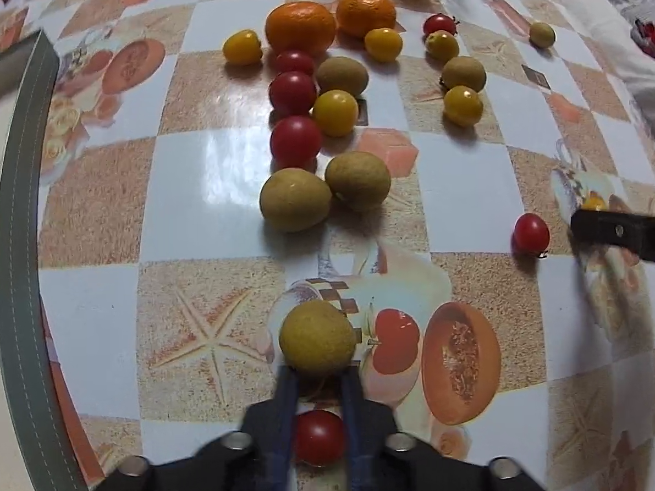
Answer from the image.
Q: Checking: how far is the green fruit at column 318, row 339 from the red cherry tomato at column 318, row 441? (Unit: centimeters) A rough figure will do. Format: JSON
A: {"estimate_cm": 4}
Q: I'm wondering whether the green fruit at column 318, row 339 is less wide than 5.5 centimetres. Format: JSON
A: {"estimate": true}
